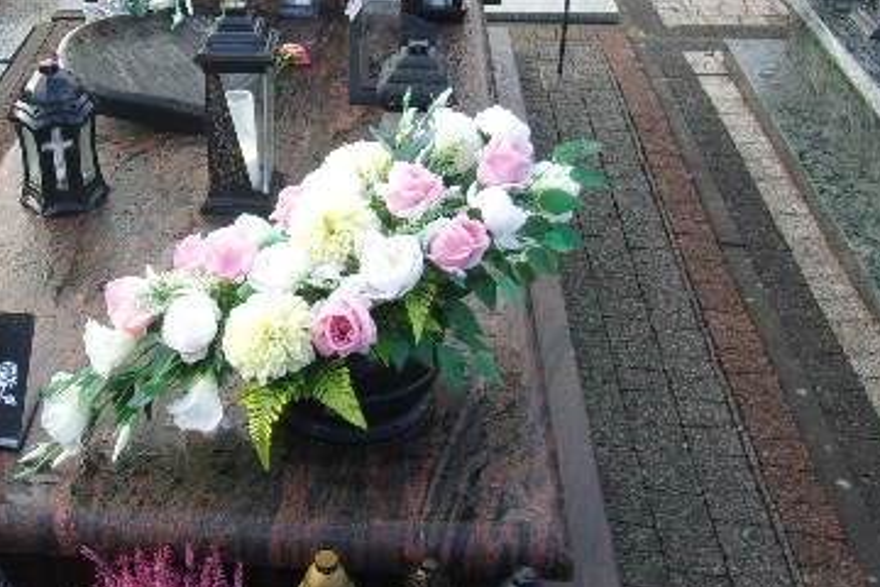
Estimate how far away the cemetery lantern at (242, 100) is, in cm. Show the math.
Endpoints: (237, 8), (239, 214)
Actual span ≈ 39.0 cm
Apparent span = √((239 - 237)² + (214 - 8)²) = 206 px
Focal length ≈ 1220 px
Distance = focal length × actual span / apparent span = 1220 × 39.0 / 206 = 231.0 cm
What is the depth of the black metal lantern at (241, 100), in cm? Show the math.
Endpoints: (236, 8), (237, 215)
Actual span ≈ 39.1 cm
Apparent span = √((237 - 236)² + (215 - 8)²) = 207 px
Distance = focal length × actual span / apparent span = 1220 × 39.1 / 207 = 230.4 cm
